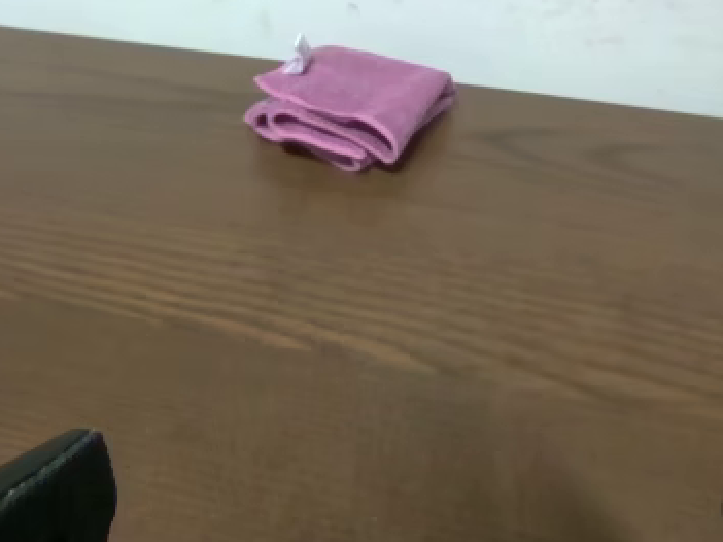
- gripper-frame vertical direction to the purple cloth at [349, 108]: down
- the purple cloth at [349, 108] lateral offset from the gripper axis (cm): left 4.5
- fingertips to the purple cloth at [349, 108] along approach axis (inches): 14.9
